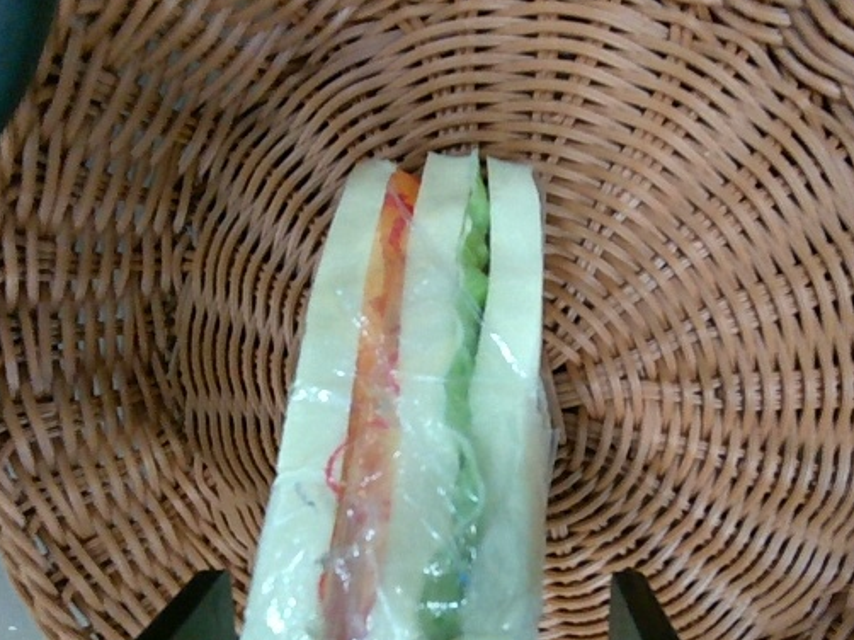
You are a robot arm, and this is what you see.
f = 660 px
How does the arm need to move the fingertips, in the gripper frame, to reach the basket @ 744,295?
right by 82 mm; up by 70 mm; forward by 18 mm
